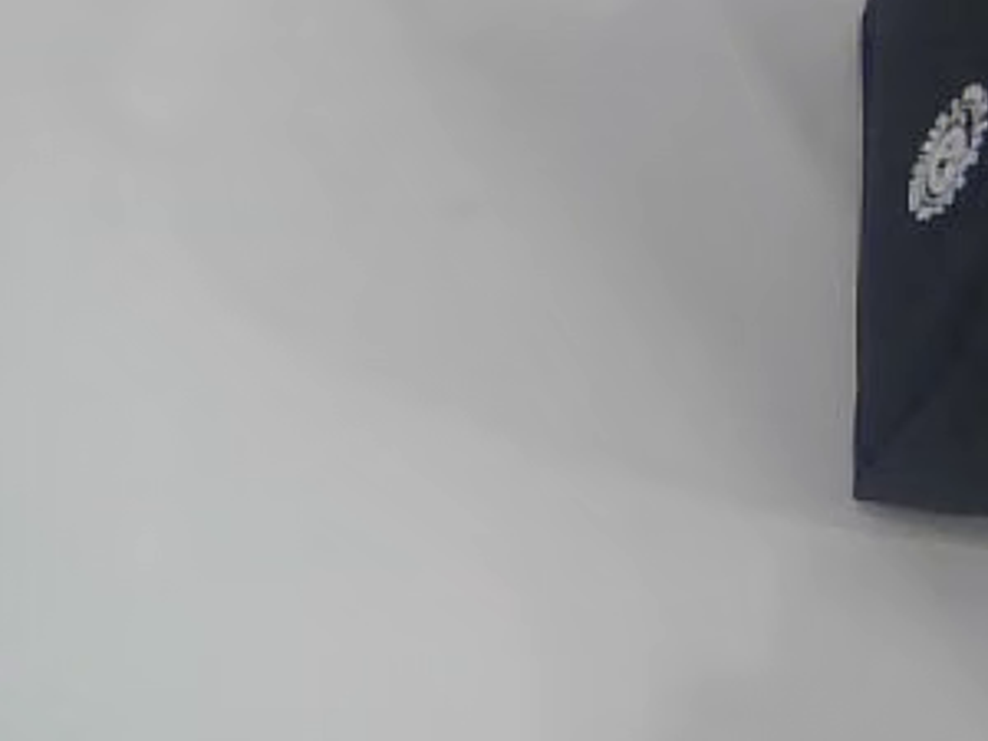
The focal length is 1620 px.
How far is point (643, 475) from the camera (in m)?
0.44
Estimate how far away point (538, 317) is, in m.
0.48
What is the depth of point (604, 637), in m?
0.41
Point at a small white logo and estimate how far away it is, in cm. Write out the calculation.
Position in the image: (950, 149)
Edges: (917, 219), (983, 86)
Span in pixels = √((983 − 917)² + (219 − 86)²) = 148 px
Physical span ≈ 3.7 cm
Depth = focal length × physical span ÷ span in pixels = 1620 × 3.7 ÷ 148 = 40.5 cm
